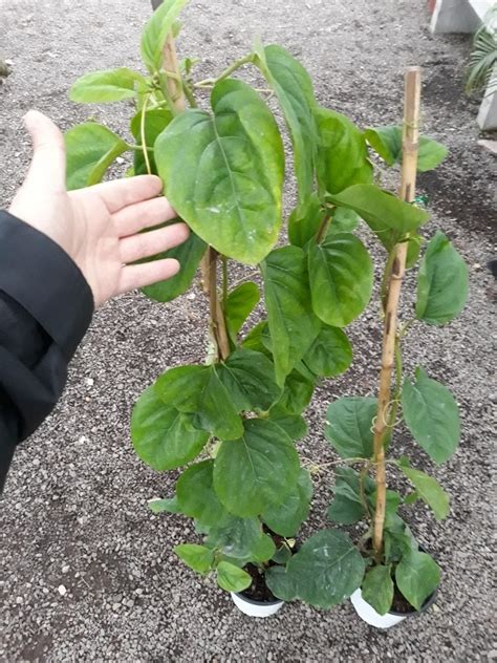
Query: What's the distance from my viewpoint to the white container at pixel column 372, row 613? Answer in metres. Reply in plain English.
Result: 1.61 metres from the camera.
Query: What's the camera's distance to the potted plant at pixel column 374, row 421? Answer in metres. Reply in plain English.
Result: Roughly 1.40 metres from the viewpoint.
